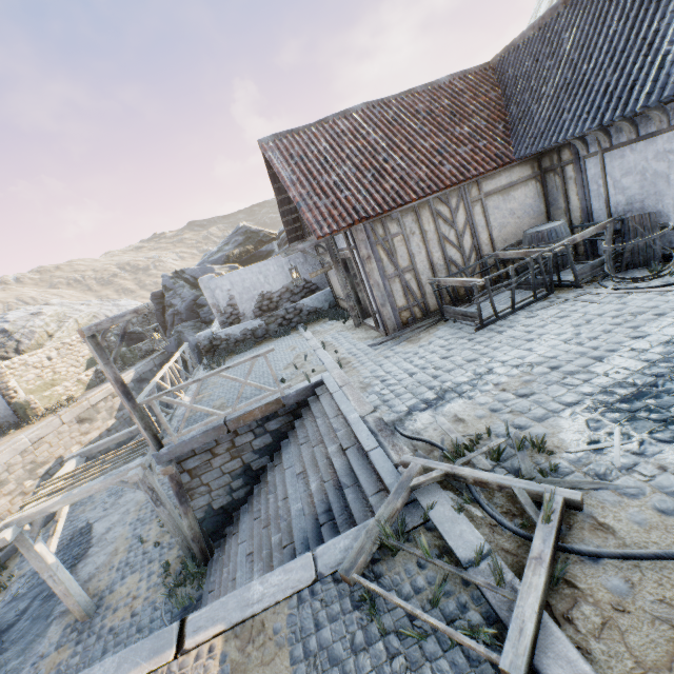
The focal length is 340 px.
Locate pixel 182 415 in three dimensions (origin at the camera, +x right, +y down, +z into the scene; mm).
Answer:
(-4088, 2079, 8930)

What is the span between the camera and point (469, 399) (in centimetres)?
498

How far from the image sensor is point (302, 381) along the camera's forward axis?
8.09 m

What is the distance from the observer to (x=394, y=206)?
25.7 ft

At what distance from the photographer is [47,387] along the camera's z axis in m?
17.6

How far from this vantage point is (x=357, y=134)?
9.48 m

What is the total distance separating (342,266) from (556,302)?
5574 mm

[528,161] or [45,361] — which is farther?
[45,361]

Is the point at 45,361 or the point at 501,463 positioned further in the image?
the point at 45,361

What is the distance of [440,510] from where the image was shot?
132 inches

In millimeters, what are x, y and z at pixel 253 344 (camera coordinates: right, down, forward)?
(-3461, 326, 13930)

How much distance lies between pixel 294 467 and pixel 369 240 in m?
5.28

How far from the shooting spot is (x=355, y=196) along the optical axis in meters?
8.12

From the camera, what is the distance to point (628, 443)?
334 centimetres

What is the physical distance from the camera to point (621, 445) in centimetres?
335

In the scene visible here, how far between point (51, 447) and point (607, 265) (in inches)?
782

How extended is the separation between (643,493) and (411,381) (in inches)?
140

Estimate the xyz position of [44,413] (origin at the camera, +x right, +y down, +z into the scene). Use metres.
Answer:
(-13.93, 3.64, 16.06)

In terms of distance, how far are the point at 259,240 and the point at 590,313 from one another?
27.5 meters

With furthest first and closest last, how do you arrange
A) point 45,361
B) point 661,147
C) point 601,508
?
1. point 45,361
2. point 661,147
3. point 601,508

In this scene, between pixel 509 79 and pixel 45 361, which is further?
pixel 45 361

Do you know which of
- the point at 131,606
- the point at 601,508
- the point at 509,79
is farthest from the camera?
the point at 509,79

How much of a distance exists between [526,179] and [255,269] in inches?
384
